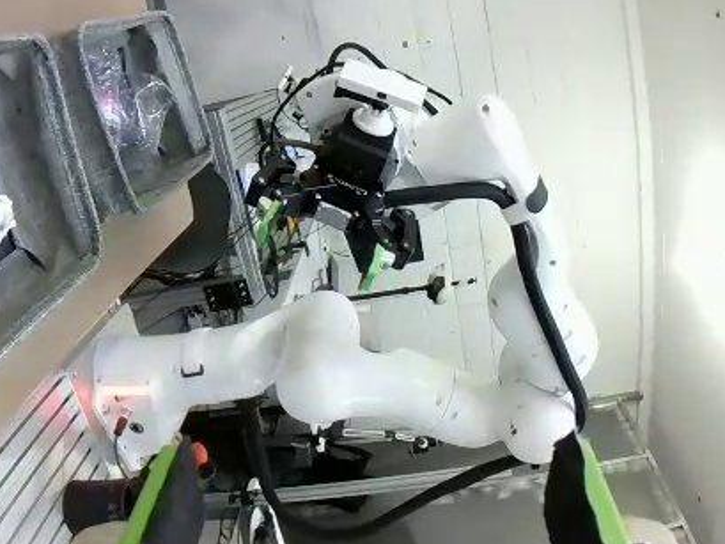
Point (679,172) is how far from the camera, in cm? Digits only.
309.7
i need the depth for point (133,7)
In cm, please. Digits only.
88.6
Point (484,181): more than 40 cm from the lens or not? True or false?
True.
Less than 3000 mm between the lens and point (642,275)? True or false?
False.
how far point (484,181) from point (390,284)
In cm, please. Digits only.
317.2
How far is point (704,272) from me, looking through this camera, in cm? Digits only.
297.0
